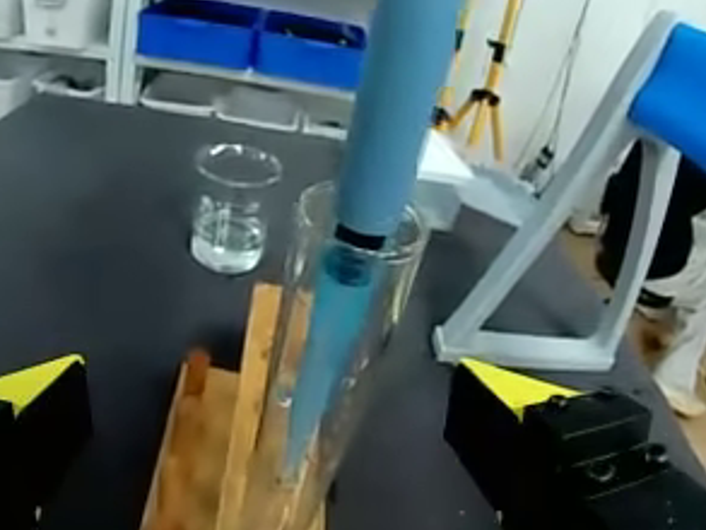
(1) Looking at this photo, is the point at x=225, y=504 or the point at x=408, y=442 farther from where the picture was taken?
A: the point at x=408, y=442 B: the point at x=225, y=504
Solution: A
(2) I need to know which is nearer the camera, the point at x=678, y=261 or the point at x=99, y=249.
A: the point at x=99, y=249 B: the point at x=678, y=261
Solution: A
(3) Tell me: the point at x=232, y=290 or the point at x=307, y=466, which is nearer the camera?
A: the point at x=307, y=466 B: the point at x=232, y=290
Solution: A
(4) Range to the point at x=316, y=162?
A: 319 mm B: 1115 mm C: 597 mm D: 2083 mm
Solution: C
